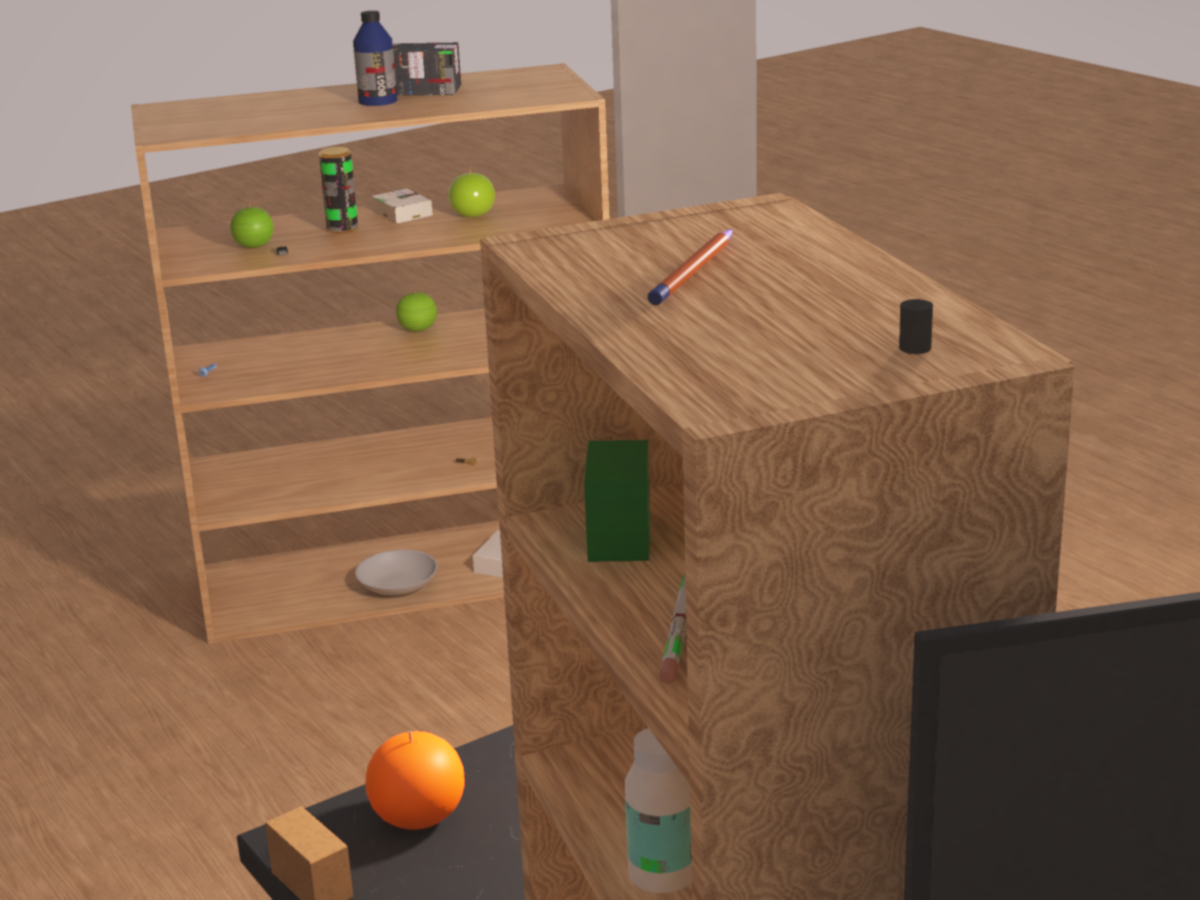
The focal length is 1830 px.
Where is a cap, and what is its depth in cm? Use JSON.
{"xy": [915, 326], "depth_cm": 91.6}
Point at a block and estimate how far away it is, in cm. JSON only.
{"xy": [617, 500], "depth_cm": 110.5}
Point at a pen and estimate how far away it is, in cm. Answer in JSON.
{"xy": [688, 268], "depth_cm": 103.3}
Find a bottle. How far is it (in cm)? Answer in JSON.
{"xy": [657, 819], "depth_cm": 109.7}
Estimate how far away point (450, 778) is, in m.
1.492
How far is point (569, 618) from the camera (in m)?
1.086
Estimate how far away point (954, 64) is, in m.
6.720
